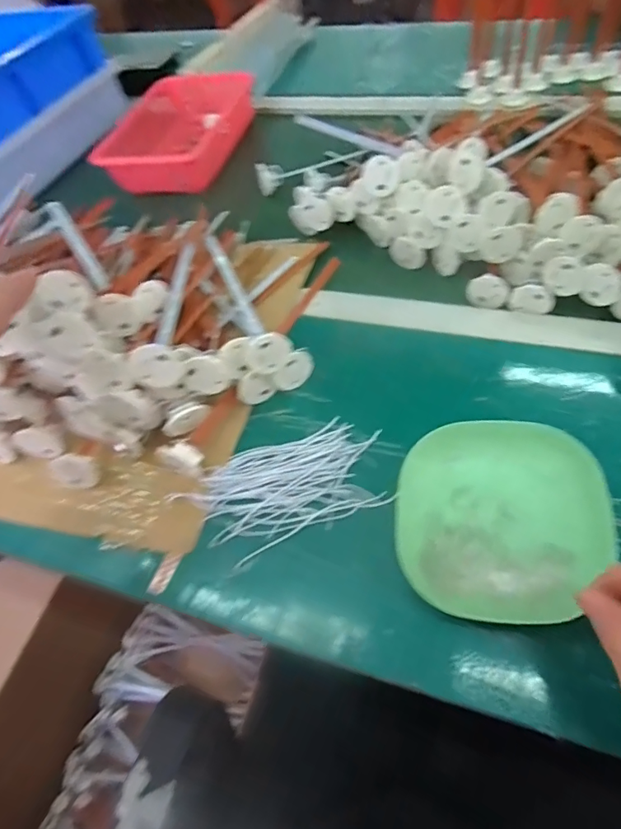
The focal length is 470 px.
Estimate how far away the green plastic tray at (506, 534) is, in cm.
33.5
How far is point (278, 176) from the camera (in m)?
0.645
